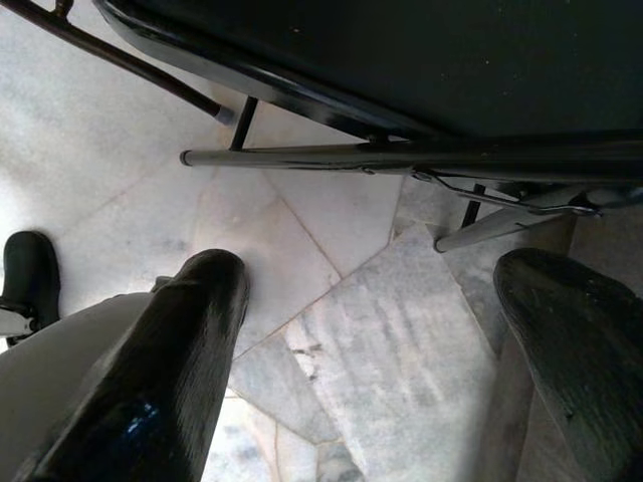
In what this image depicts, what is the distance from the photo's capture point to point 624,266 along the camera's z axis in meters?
0.391

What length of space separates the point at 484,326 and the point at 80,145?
2.284 feet

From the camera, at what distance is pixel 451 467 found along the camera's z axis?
0.663m

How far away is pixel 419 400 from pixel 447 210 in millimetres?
312

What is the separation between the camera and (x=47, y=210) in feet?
2.009

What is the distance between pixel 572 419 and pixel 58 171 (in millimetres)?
710

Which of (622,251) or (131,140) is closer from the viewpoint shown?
(622,251)

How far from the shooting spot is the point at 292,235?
25.25 inches

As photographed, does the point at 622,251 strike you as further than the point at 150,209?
No

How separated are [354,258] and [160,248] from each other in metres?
0.302

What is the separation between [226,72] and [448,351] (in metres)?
0.567

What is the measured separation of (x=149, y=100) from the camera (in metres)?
0.618

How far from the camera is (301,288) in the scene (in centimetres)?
64.3

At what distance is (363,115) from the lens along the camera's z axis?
0.257 metres

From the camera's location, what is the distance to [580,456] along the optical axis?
0.072 m

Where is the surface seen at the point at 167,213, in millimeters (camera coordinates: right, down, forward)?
(-239, -34, 624)

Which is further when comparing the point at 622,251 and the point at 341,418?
the point at 341,418

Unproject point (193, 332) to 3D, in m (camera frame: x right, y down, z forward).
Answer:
(-0.022, 0.016, 0.068)

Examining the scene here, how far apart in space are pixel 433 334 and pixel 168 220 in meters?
0.458

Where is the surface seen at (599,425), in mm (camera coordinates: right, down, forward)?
(46, 31, 67)

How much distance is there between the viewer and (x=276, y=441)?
2.106 feet
